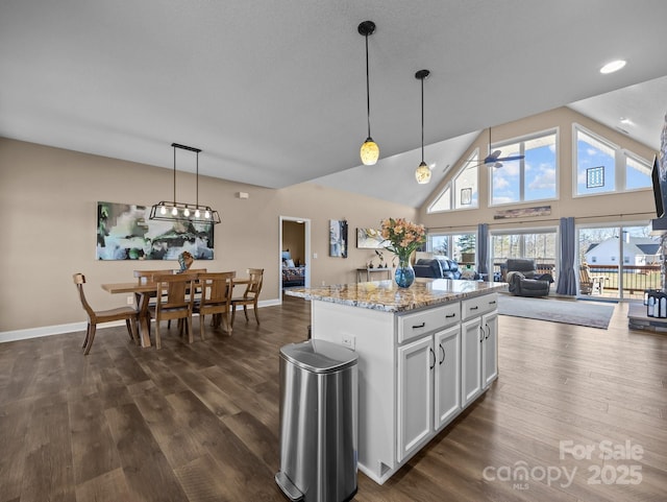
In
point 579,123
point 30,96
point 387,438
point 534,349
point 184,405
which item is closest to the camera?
point 387,438

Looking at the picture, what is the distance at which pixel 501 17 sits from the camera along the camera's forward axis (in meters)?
1.83

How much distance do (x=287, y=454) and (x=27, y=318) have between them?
15.5 feet

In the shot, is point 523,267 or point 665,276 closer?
point 665,276

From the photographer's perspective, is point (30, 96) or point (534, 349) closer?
point (30, 96)

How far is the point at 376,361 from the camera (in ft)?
5.20

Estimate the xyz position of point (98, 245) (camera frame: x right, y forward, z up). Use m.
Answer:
(-3.63, 4.51, 0.08)

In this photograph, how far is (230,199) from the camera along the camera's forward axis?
597 cm

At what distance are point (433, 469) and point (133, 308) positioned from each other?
4133 mm

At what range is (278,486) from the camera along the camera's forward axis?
1490 millimetres

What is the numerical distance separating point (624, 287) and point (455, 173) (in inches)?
221

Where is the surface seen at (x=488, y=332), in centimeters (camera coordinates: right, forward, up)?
(130, 244, -68)

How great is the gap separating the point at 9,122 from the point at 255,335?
12.6 feet

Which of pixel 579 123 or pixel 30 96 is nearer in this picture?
pixel 30 96

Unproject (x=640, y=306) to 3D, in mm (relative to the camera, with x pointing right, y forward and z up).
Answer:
(5803, 5516, -1044)

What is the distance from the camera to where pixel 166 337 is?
13.6 feet

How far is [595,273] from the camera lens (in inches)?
308

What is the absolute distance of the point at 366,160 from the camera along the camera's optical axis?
7.52 ft

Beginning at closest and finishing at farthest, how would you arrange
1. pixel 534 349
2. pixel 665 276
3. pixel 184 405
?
pixel 184 405
pixel 534 349
pixel 665 276

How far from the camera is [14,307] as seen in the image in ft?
12.9

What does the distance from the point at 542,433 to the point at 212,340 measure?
11.9 feet

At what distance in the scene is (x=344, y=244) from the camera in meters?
8.41

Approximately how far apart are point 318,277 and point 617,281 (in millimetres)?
7664
